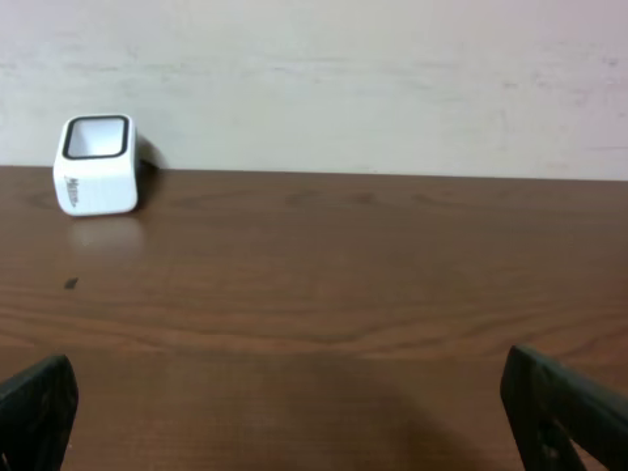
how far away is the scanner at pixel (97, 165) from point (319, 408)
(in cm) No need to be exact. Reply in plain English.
Close to 34 centimeters.

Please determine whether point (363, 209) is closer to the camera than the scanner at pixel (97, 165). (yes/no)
No.

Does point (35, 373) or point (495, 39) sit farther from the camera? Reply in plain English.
Point (495, 39) is further.

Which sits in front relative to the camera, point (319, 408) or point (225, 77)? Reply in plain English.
Point (319, 408) is closest.

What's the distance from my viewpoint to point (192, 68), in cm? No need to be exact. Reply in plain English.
Around 51 centimeters.

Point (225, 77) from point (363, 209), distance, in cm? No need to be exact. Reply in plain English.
The distance is about 24 centimeters.

